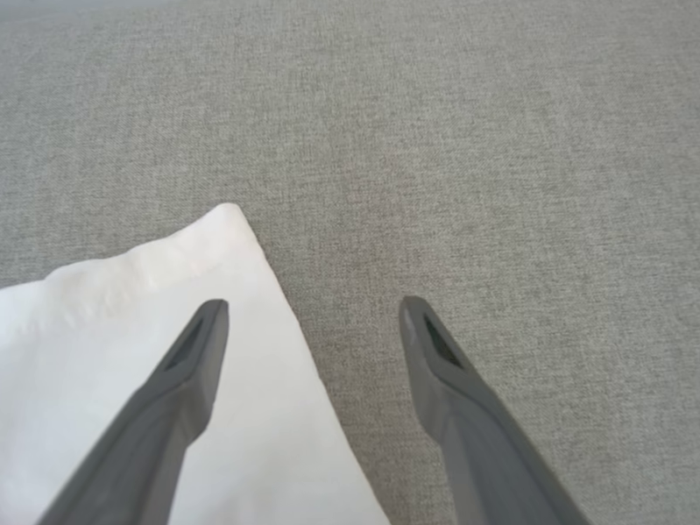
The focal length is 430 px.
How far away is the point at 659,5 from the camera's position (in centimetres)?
19.8

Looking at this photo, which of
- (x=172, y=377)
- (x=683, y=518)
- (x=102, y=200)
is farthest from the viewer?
(x=102, y=200)

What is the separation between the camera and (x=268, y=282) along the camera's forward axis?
0.475 ft

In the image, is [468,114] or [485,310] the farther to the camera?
[468,114]

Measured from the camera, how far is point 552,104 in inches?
6.87

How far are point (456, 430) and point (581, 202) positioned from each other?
11.8 cm

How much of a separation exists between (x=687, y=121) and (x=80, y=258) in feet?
0.773

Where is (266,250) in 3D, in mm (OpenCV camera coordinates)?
(-30, -4, 152)

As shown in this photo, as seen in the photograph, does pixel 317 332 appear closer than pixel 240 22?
Yes

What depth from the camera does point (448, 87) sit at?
177mm

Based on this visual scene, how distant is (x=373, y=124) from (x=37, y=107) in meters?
0.142

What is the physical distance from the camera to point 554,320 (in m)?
0.145

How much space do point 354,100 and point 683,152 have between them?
0.413 feet

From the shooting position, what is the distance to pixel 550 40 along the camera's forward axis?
0.614 ft

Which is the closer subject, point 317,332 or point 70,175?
point 317,332

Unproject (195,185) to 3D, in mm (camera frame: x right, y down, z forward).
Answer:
(-58, -29, 162)

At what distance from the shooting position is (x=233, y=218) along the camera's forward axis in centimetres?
14.9

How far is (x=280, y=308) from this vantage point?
0.143 meters

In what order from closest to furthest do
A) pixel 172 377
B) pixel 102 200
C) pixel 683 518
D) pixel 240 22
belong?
1. pixel 172 377
2. pixel 683 518
3. pixel 102 200
4. pixel 240 22

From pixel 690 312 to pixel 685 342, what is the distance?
0.035 ft

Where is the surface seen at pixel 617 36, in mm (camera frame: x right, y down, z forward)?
(111, -94, 189)

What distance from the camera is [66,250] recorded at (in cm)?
15.4
